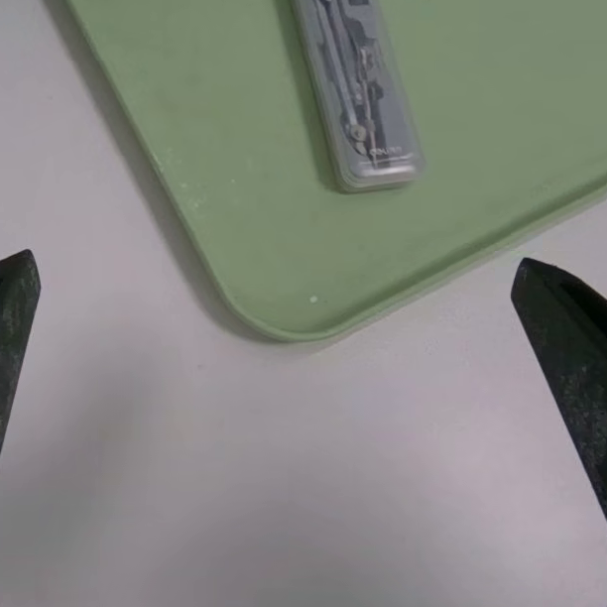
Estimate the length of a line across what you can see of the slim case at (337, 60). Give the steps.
Physical size ≈ 3.7 cm
Endpoints: (309, 68), (390, 47)
Size in the image = √((390 - 309)² + (68 - 47)²) = 84 px
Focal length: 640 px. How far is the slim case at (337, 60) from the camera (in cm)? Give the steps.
Depth = focal length × physical size / size in the image = 640 × 3.7 / 84 = 28.2 cm
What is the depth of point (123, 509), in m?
0.23
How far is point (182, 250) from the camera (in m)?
0.25
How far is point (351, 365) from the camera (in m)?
0.25
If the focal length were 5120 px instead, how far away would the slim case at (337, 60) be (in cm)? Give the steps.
Depth = focal length × physical size / size in the image = 5120 × 3.7 / 84 = 225.5 cm
